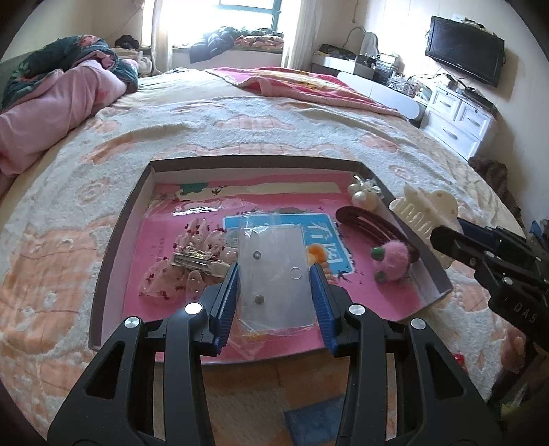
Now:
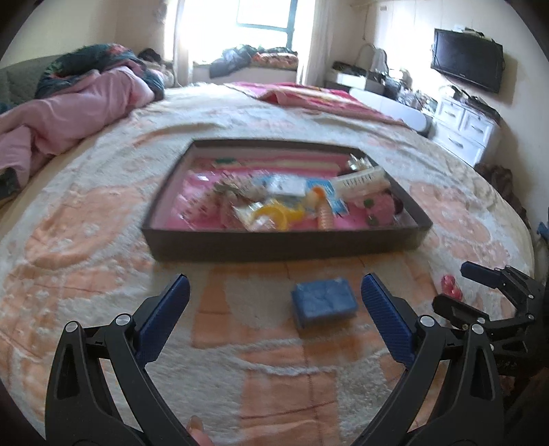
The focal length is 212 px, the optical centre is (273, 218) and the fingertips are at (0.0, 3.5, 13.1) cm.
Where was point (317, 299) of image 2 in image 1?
[314, 429]
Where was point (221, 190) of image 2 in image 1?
[181, 264]
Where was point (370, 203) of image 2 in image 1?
[380, 255]
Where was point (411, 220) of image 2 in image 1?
[428, 278]
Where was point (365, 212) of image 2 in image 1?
[373, 266]
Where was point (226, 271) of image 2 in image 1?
[204, 383]
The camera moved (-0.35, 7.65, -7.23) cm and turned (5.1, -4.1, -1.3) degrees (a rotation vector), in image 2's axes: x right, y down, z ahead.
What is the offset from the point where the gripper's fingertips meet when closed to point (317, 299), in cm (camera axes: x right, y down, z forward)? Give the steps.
In image 1: (314, 429)
Lens distortion: too large to triangulate
Depth by eye: about 13.5 cm
Right of the camera: about 3.0 cm
Down from the camera: about 5.5 cm
Offset = (right, down, depth) - fingertips = (3.0, 5.5, 13.5) - (0.0, 3.5, 13.1) = (3.0, 2.0, 0.4) cm
Is that point where the fingertips would close? no
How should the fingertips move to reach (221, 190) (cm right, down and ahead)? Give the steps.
In image 1: (181, 264)
Lens distortion: small
Without the rotation = (181, 264) rotated by (-5.1, 4.1, 1.3) degrees = (195, 281)
Shift in y = 281 - 190 = 91 px
Pixels from centre = 281 - 218 = 63 px
Depth = (focal length * move down - pixels from centre * move ahead) / shift = (212 * 7.65 - 63 * (-7.23)) / 91 = (1621.8 - (-455.49)) / 91 = 2077.29 / 91 = 22.8 cm
Right of the camera: about -5.8 cm
Down from the camera: about -3.2 cm
Offset = (right, down, depth) - fingertips = (-5.8, -3.2, 22.8) - (0.0, 3.5, 13.1) = (-5.8, -6.7, 9.7) cm
Is that point where the fingertips would close? no
